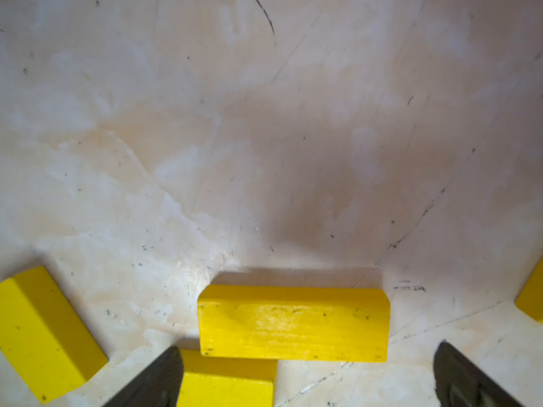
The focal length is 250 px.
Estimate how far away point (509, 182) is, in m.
0.122
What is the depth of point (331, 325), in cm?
12.0
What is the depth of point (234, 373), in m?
0.130
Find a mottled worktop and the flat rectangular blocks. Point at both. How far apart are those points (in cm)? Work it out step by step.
Mottled worktop: pixel (213, 153), depth ~ 12.3 cm
Flat rectangular blocks: pixel (293, 324), depth ~ 12.0 cm
Offset across the image ~ 8.5 cm
Depth offset = 12.3 - 12.0 = 0.3 cm
Straight-line distance = sqrt(offset across the image**2 + depth offset**2) = sqrt(8.5**2 + 0.3**2) = 8.5 cm
